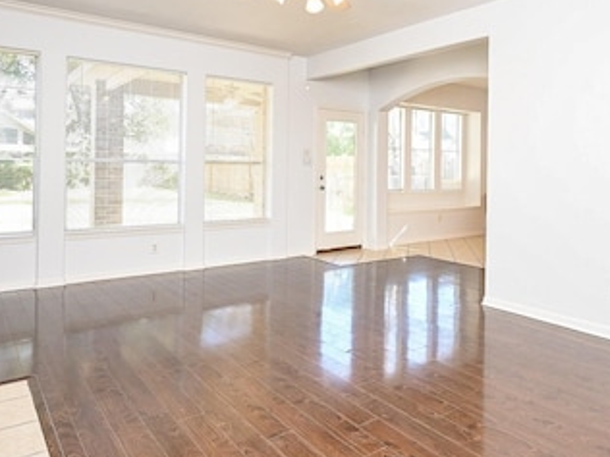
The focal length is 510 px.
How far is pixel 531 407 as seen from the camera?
105 inches

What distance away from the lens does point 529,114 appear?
4089 millimetres

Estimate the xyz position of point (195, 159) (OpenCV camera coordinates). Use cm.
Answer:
(-124, -86, 620)

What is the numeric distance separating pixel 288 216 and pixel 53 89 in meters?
3.09

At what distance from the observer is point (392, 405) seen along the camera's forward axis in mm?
2765

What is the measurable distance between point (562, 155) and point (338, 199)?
158 inches

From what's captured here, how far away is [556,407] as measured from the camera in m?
2.67

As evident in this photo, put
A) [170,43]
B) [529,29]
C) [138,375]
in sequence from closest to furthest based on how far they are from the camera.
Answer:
1. [138,375]
2. [529,29]
3. [170,43]

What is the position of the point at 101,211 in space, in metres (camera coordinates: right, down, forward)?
(-2.13, -0.23, 5.85)

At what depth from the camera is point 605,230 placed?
363 cm

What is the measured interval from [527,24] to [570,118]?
0.92 meters

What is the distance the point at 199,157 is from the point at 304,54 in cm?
197

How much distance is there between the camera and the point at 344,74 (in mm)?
6872

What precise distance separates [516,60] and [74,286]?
15.6 ft

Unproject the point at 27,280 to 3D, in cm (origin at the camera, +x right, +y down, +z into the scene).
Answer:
(-263, 46, 547)

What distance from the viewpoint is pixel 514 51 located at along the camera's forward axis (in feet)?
13.6

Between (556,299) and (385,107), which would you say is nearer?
(556,299)

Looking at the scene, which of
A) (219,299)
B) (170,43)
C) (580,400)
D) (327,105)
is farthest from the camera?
(327,105)

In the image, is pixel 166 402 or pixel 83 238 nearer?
pixel 166 402

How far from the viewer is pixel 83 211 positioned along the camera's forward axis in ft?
18.9

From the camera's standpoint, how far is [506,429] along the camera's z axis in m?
2.48

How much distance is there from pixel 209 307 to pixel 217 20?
2.93 meters

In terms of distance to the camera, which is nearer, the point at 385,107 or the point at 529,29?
the point at 529,29
